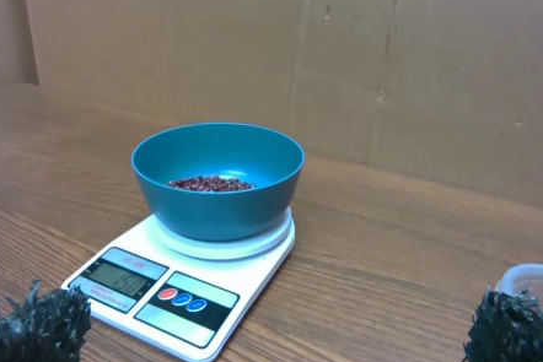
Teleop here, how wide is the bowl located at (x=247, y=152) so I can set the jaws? around 13.7cm
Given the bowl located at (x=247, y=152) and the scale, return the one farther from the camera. the bowl
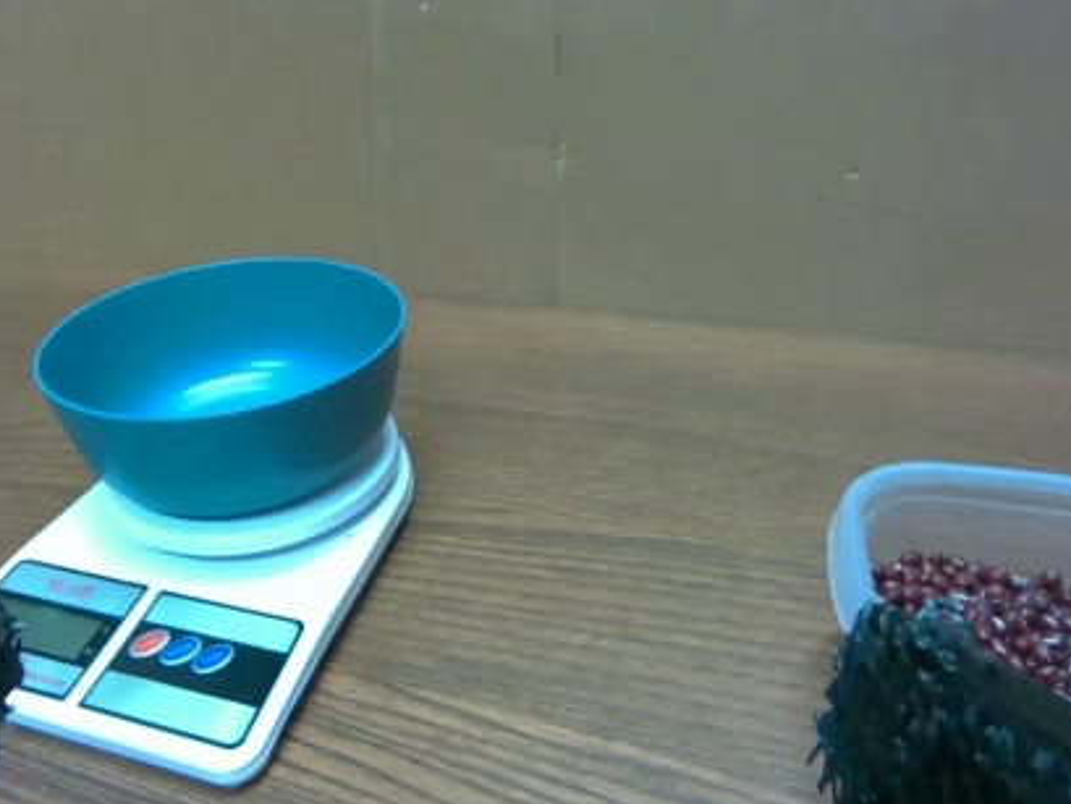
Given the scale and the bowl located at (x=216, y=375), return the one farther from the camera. the bowl
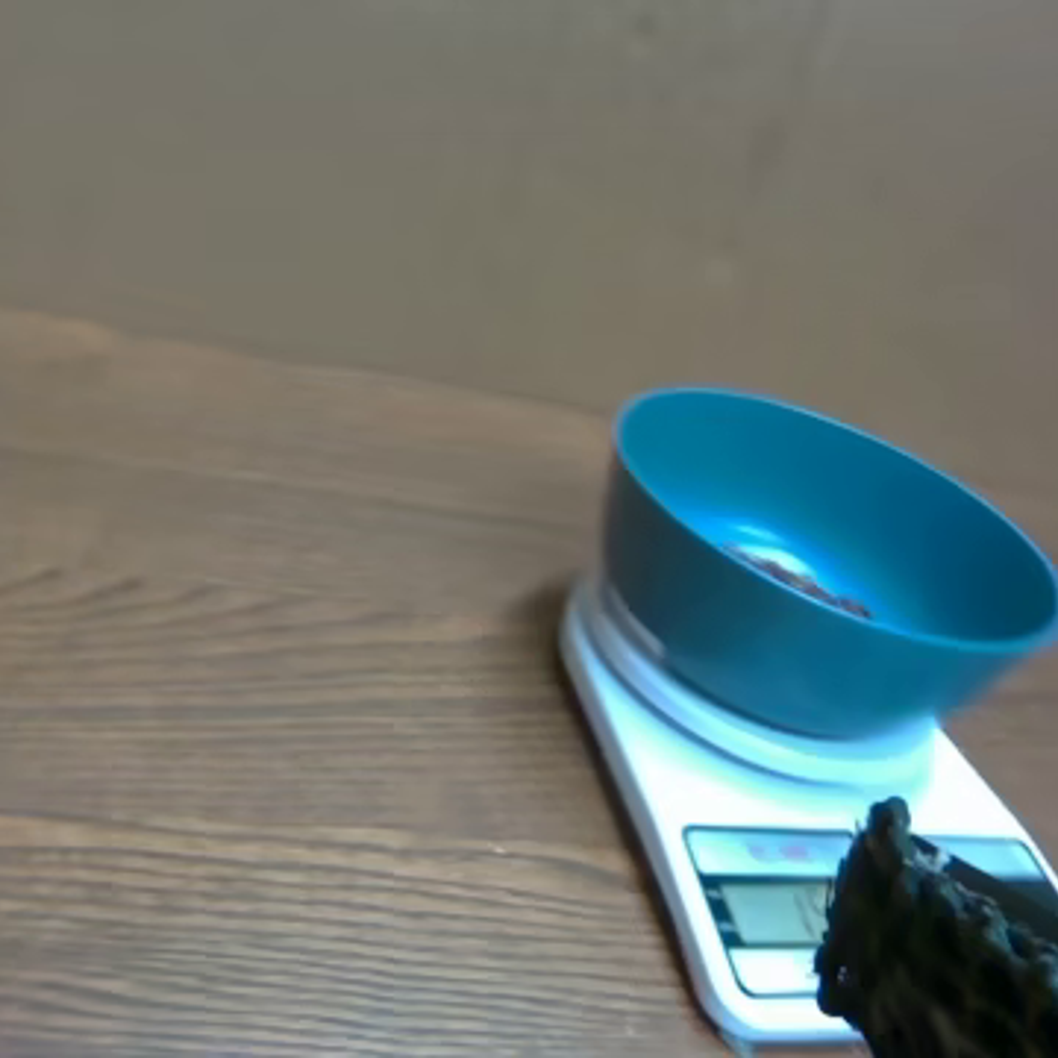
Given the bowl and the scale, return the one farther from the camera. the bowl
